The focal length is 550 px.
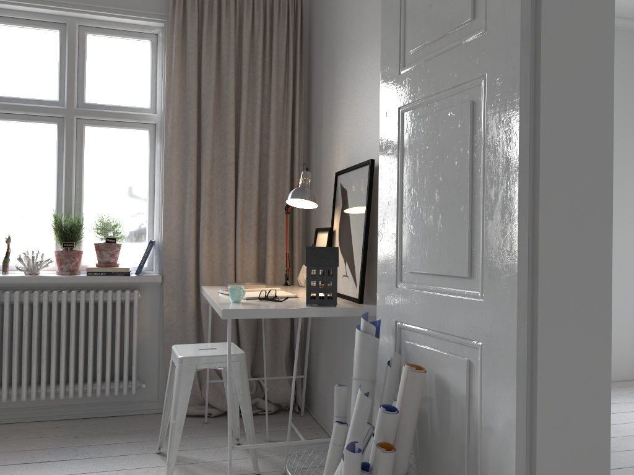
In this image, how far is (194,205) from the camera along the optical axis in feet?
10.6

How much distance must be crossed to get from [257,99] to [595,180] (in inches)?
91.8

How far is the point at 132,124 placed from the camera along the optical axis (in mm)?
3363

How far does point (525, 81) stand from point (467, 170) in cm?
28

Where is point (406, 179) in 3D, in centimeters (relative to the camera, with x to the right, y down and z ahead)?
(30, -19, 181)

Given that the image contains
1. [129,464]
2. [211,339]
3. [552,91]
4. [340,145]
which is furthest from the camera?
[211,339]

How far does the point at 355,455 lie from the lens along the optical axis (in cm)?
147

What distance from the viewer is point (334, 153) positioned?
2990 mm

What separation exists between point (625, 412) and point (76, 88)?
3.90 meters

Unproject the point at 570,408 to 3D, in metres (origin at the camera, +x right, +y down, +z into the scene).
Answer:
(0.64, 0.44, 1.38)

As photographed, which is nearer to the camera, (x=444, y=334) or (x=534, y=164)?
(x=534, y=164)

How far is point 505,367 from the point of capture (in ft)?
4.54

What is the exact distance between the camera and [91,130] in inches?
131

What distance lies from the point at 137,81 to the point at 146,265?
1138 millimetres

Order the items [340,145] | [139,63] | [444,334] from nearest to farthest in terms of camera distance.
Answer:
[444,334] → [340,145] → [139,63]

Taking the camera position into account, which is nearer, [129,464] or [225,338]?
[129,464]

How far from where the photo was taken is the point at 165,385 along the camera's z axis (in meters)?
3.28

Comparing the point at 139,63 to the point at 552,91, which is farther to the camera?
the point at 139,63

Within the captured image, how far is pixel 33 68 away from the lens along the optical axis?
3.24 metres

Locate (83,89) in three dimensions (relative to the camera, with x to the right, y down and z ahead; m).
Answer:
(-1.40, -0.87, 3.29)

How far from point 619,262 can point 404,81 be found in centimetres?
325

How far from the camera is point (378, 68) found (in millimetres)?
2400

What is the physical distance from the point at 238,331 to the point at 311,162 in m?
1.14
